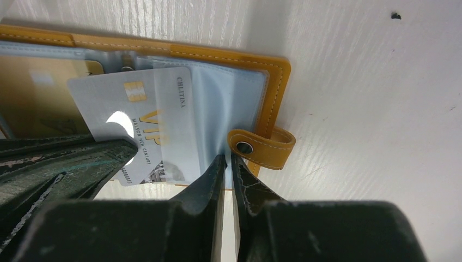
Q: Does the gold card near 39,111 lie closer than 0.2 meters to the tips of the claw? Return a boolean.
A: True
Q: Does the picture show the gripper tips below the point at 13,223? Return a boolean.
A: False
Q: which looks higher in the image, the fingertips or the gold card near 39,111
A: The gold card near 39,111
